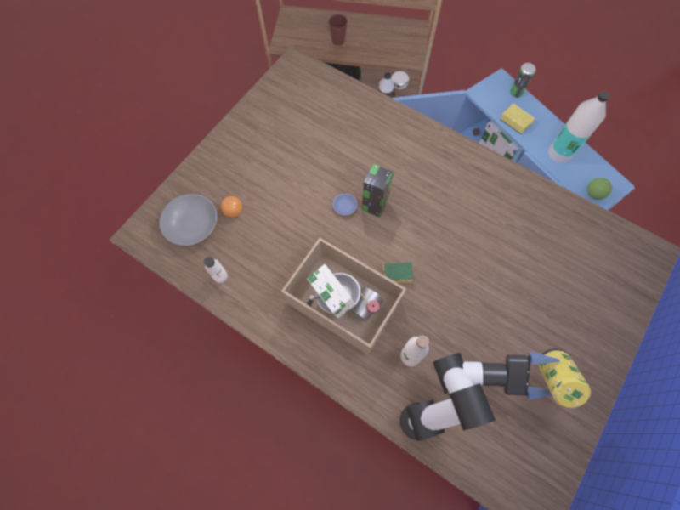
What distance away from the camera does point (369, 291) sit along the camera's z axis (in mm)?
1344

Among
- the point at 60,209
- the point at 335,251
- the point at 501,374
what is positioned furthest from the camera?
the point at 60,209

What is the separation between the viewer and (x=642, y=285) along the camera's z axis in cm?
142.3

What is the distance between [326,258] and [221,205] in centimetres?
39.1

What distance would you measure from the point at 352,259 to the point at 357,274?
10.0 centimetres

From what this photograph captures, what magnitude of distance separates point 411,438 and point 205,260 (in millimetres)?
769

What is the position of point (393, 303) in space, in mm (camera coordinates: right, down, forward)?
(165, 150, 1407)

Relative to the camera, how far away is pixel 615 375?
52.08 inches

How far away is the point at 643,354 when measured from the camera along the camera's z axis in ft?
4.267

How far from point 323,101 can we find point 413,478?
5.046 feet

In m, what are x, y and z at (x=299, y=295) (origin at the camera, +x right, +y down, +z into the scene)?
(-0.127, 0.127, 1.420)

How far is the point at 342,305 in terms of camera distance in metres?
1.231

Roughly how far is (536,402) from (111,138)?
2.414m

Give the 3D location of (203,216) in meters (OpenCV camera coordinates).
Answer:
(-0.460, -0.130, 1.524)

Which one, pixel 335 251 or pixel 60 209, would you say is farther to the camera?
pixel 60 209

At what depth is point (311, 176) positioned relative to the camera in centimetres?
158.3

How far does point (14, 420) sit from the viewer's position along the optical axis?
76.45 inches

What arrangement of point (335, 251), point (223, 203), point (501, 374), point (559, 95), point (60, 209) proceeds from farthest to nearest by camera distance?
point (559, 95)
point (60, 209)
point (223, 203)
point (335, 251)
point (501, 374)

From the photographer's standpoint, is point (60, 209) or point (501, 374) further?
point (60, 209)

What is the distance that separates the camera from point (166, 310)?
2.114 meters

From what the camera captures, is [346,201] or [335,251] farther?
[346,201]

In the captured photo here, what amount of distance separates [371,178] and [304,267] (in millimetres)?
333

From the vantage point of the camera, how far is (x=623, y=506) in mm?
1002
